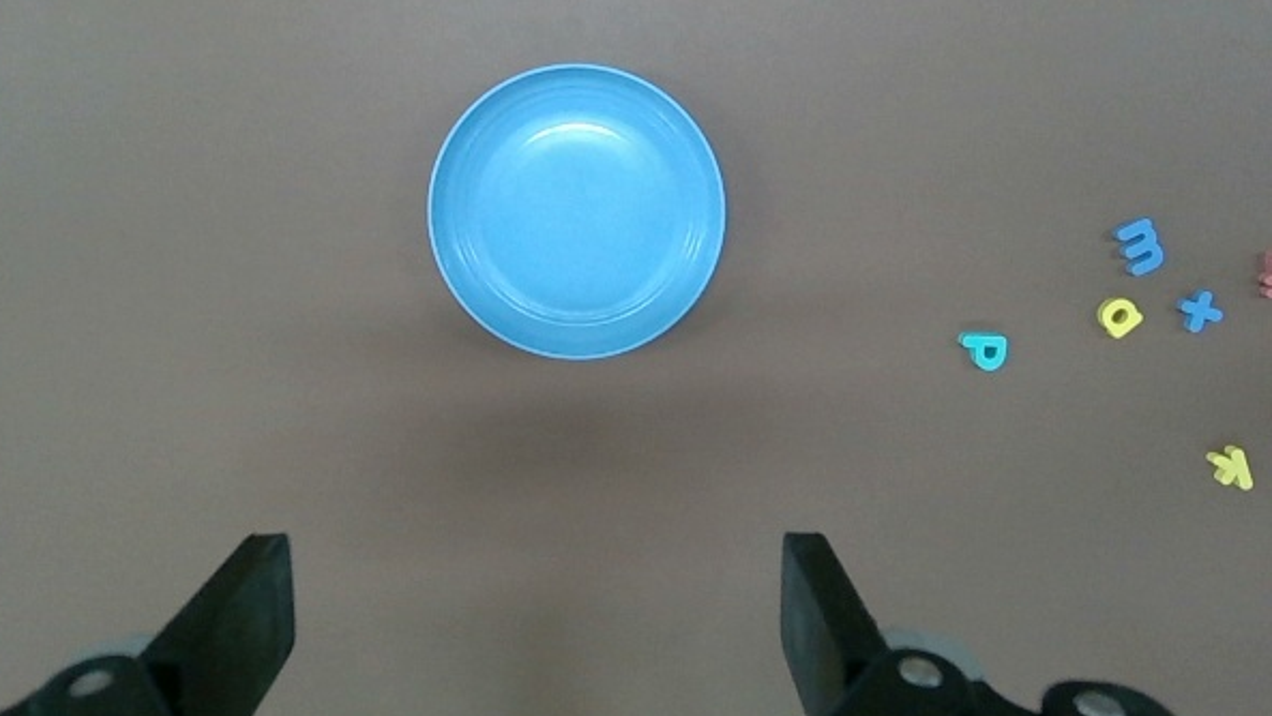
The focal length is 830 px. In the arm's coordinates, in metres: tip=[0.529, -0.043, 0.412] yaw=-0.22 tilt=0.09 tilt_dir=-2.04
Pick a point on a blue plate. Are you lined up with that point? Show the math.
Blue plate: pixel (578, 187)
Spot straight below the gripper: (589, 226)
Offset right in the image ≈ -0.008 m
Offset up in the image ≈ 0.027 m
Image right, in the arm's axes = (cos(yaw), sin(yaw)) = (cos(-0.22), sin(-0.22)) = (0.976, -0.218)
Image up, in the arm's axes = (-sin(yaw), cos(yaw)) = (0.218, 0.976)
Move = offset right · image right + offset up · image up = -0.008 · (0.976, -0.218) + 0.027 · (0.218, 0.976) = (-0.002, 0.028) m
New position = tip + move = (0.529, -0.043) + (-0.002, 0.028) = (0.527, -0.015) m
Length of the move = √((-0.002)² + 0.028²) = 0.028 m
Lined up (within 0.02 m)? 0.028 ≥ 0.02, so no
